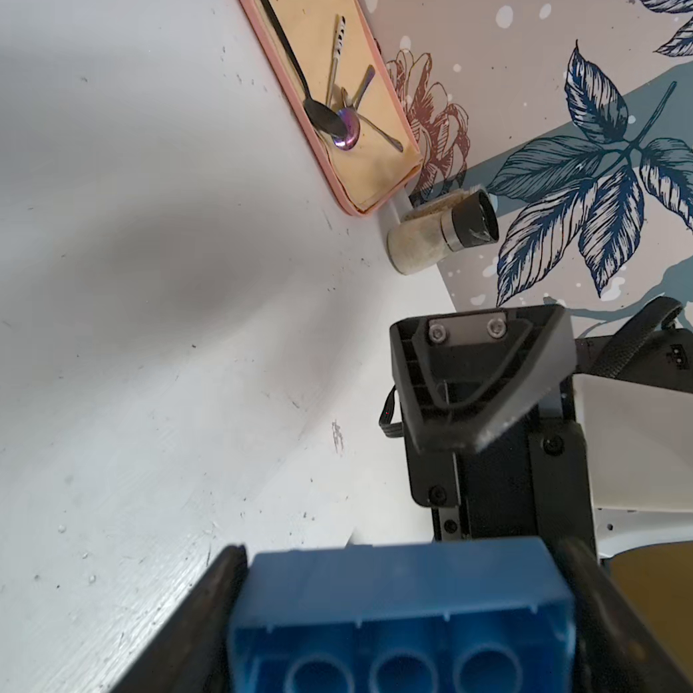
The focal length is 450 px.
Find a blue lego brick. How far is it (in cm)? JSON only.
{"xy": [418, 628], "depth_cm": 7.2}
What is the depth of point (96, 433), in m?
0.24
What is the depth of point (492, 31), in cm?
60.5
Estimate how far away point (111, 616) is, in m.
0.23
